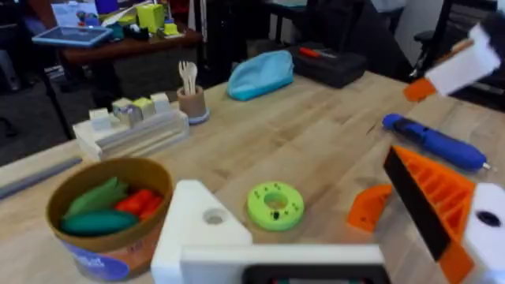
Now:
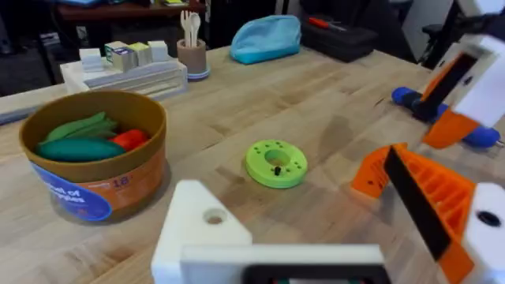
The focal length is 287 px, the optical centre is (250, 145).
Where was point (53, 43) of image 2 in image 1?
[58, 76]
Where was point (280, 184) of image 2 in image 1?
[279, 226]
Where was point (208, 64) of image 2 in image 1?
[207, 106]
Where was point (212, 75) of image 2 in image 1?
[212, 116]
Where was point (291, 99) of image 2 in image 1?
[287, 134]
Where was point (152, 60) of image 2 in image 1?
[155, 111]
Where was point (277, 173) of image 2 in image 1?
[276, 217]
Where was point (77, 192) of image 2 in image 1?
[98, 260]
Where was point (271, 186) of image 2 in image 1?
[271, 229]
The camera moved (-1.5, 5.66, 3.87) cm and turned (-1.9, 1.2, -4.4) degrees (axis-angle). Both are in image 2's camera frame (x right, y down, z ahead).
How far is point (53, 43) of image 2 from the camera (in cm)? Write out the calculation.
In image 1: (58, 76)
Lens distortion: small
Without the rotation = (58, 76) rotated by (1.9, -1.2, 4.4) degrees = (54, 50)
Disparity in y = 50 - 43 = 7 px, too small to triangulate
Estimated depth ≈ 267.2 cm
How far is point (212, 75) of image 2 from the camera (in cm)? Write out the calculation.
In image 1: (212, 116)
Lens distortion: small
Without the rotation = (212, 116) rotated by (1.9, -1.2, 4.4) degrees = (208, 103)
Disparity in y = 103 - 75 = 28 px
Pixels from centre = 103 - 145 = -42 px
Depth = (focal length × move down - pixels from centre × move ahead) / disparity = (287 × 5.66 - (-42) × 3.87) / 28 = (1624.42 - (-162.54)) / 28 = 1786.96 / 28 = 63.8 cm
